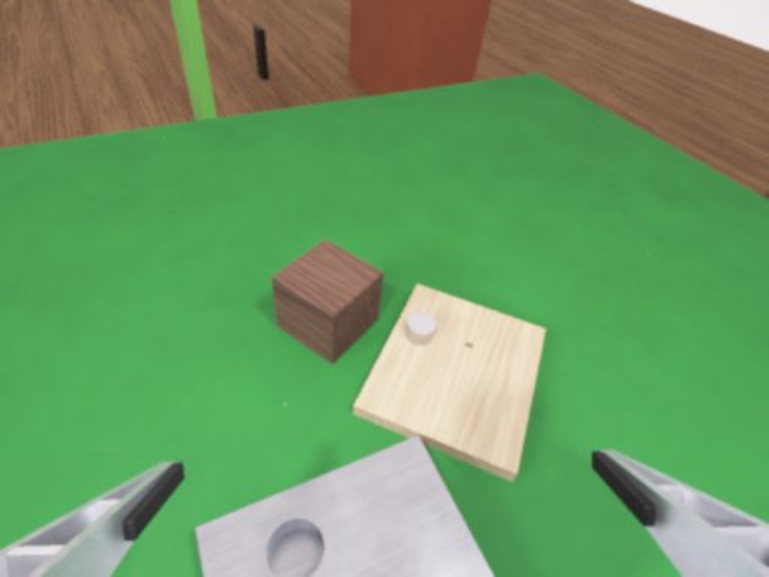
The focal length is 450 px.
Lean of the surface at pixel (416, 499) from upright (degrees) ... 90
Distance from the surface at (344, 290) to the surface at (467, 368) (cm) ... 9.4
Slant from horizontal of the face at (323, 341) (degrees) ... 90
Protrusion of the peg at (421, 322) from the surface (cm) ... 1.3
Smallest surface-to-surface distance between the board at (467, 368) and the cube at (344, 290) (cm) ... 1.5
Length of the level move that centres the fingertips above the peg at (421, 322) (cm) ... 15.0
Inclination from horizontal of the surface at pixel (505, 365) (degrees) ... 0
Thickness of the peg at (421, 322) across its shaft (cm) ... 1.9
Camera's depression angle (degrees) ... 45
